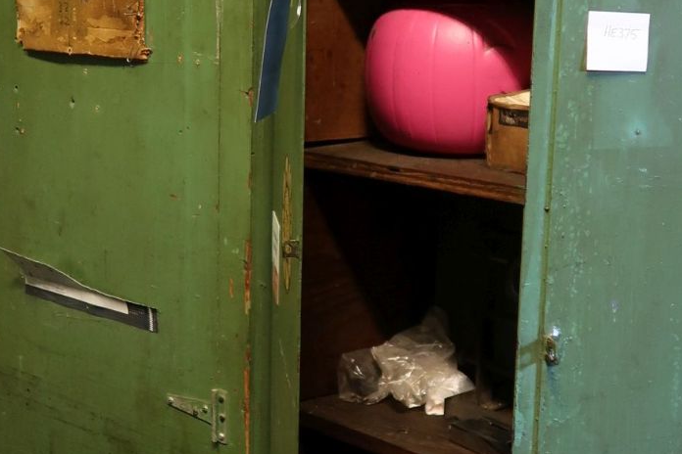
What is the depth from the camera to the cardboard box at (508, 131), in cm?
176.4
